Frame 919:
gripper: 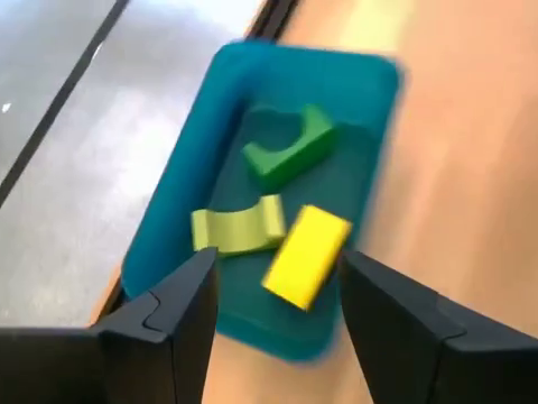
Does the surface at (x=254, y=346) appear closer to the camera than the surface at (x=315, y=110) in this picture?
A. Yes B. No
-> A
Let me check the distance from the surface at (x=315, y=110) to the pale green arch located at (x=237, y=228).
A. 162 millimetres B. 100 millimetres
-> B
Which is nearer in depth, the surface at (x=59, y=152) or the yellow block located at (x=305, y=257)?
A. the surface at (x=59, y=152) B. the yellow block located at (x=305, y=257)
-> B
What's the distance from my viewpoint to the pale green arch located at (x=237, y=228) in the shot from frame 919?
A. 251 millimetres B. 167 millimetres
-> A
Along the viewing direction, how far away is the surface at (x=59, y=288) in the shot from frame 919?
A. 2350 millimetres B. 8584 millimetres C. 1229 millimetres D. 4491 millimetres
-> C
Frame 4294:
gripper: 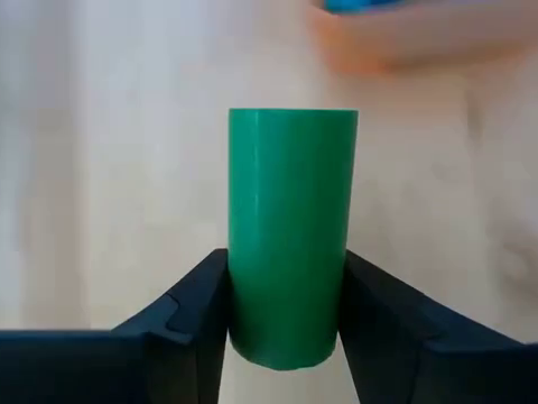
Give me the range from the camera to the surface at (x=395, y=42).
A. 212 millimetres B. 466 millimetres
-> A
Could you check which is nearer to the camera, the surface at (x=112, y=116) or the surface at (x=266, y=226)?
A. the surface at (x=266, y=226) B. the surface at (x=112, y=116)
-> A
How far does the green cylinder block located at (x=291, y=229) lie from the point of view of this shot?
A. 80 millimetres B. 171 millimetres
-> A
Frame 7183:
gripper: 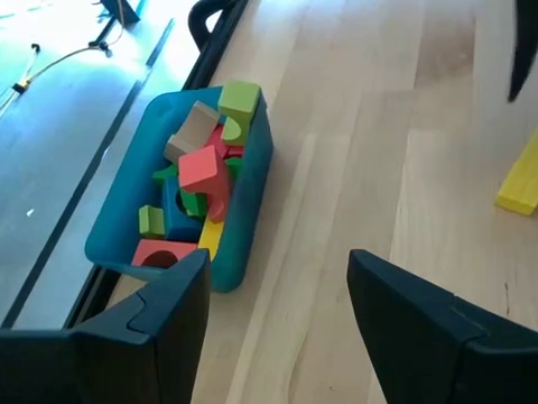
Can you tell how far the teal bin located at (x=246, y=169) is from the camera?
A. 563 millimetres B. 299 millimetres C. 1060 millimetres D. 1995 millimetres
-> B
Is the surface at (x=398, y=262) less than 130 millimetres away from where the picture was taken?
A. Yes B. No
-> B
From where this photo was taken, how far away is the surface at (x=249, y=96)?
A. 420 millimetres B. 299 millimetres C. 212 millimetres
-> B
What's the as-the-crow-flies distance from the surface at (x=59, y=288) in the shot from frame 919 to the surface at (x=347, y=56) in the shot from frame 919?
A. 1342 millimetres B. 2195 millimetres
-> A
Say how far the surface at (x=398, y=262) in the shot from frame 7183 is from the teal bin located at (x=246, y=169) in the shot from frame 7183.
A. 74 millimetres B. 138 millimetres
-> B
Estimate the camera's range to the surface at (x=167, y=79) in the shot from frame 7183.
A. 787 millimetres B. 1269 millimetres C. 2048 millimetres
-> C
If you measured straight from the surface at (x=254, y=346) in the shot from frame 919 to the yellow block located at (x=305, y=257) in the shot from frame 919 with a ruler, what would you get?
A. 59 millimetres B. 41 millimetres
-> A
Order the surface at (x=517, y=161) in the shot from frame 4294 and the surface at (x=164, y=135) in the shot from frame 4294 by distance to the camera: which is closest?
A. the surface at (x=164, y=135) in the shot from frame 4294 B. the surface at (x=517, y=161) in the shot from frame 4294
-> B
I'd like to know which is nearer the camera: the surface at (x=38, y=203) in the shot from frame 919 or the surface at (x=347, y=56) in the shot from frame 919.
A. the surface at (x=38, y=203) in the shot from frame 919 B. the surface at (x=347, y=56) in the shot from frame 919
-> B
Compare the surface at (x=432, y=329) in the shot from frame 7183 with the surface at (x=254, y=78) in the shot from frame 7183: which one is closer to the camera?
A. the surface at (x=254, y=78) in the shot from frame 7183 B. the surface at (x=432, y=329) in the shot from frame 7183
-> B
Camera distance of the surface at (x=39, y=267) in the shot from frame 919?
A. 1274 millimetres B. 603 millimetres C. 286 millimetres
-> A
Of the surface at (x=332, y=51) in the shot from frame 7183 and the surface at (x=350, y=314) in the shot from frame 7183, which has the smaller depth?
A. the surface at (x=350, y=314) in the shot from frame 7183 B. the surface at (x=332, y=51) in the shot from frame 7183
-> A
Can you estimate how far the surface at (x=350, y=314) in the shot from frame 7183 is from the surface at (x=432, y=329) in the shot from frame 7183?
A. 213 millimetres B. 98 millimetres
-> A
